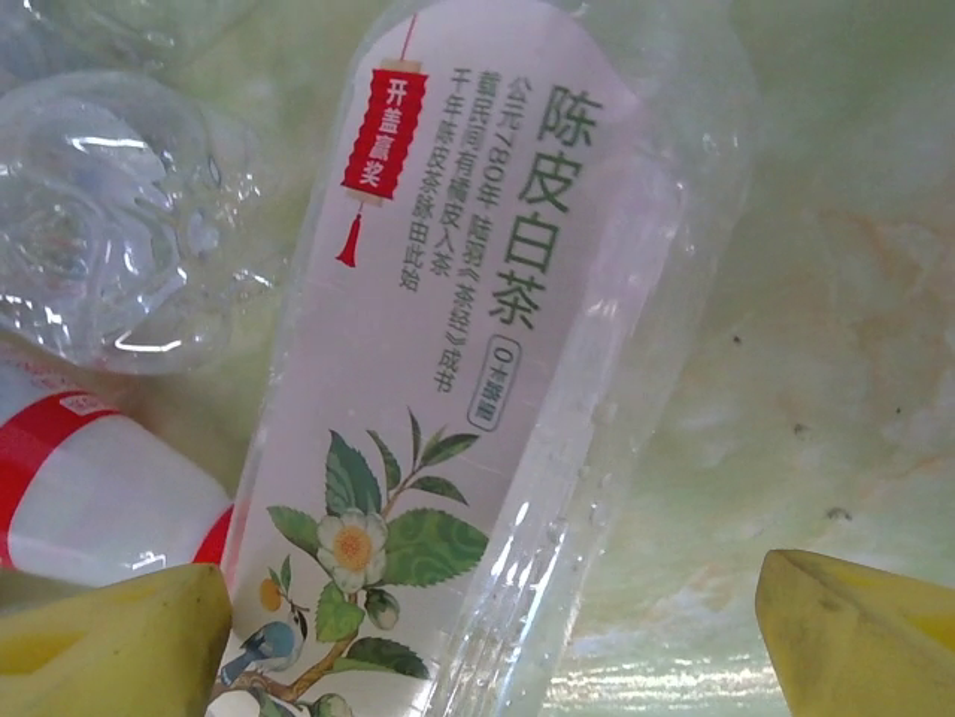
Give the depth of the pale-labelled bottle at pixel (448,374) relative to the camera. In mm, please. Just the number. 78
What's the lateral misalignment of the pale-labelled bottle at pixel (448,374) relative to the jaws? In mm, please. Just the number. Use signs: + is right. -6
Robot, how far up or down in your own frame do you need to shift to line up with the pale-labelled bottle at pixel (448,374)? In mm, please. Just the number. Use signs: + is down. -38
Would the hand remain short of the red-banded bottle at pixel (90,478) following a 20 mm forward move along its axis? Yep.
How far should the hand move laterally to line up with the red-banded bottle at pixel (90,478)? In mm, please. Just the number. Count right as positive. -97
